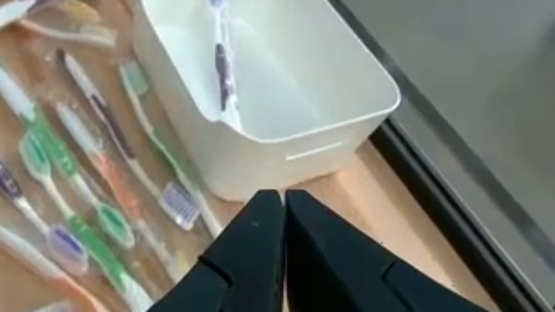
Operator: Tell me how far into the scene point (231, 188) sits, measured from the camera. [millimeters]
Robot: 375
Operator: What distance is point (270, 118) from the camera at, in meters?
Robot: 0.438
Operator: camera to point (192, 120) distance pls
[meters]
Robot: 0.366
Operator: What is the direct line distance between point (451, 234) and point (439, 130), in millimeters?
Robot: 1451
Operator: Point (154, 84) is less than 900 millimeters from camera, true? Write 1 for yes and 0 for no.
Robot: 1
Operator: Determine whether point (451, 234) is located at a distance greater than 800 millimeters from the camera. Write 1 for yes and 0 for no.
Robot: 0
